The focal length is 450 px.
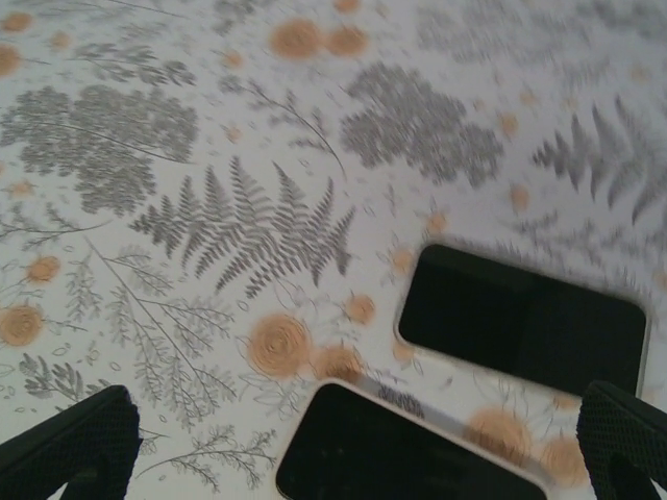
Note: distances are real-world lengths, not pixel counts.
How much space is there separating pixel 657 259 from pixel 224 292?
0.950ft

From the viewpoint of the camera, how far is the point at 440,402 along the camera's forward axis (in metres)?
0.27

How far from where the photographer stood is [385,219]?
309mm

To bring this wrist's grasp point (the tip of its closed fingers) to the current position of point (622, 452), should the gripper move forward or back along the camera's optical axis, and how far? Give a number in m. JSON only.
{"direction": "back", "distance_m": 0.018}

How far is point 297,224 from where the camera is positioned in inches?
12.28

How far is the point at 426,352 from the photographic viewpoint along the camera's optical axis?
0.911 feet

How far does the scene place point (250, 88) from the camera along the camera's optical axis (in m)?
0.35

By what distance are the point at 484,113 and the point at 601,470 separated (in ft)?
0.95

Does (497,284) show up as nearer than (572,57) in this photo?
Yes

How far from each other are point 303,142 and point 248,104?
0.05m

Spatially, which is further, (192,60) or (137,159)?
(192,60)

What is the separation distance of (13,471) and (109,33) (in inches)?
15.54

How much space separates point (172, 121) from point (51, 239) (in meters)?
0.12

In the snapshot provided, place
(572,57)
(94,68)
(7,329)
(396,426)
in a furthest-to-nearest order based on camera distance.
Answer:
(94,68)
(572,57)
(7,329)
(396,426)

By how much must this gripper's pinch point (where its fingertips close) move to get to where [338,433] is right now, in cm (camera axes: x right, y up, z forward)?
(-0.3, -7.3, 16.6)

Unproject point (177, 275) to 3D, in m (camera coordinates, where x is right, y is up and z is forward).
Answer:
(-0.105, -0.017, 0.307)

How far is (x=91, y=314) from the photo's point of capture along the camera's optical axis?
0.30 metres

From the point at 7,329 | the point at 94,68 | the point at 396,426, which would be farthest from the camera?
the point at 94,68

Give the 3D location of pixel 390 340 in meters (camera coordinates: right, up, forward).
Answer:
(0.037, -0.058, 0.285)

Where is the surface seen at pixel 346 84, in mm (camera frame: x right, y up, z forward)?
(10, 126, 343)

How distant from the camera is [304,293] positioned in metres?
0.30

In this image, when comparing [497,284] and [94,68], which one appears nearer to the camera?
[497,284]

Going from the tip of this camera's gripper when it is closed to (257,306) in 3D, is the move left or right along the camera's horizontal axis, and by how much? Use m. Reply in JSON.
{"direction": "left", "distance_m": 0.056}

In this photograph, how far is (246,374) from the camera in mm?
285

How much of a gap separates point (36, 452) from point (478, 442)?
250 mm

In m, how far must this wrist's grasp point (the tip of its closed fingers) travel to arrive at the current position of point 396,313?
0.20

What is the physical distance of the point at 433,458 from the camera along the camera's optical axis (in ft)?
0.83
